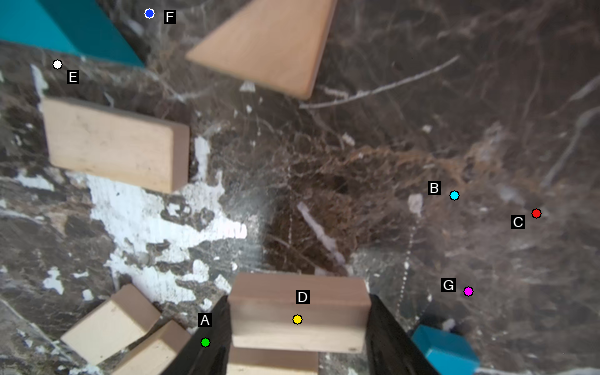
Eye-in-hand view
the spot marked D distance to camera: 9.3 centimeters
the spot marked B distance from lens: 10.3 centimeters
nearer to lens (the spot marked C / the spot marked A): the spot marked A
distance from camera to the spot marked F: 9.0 centimeters
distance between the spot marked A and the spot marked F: 12.4 centimeters
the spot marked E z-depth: 10.2 centimeters
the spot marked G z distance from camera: 11.9 centimeters
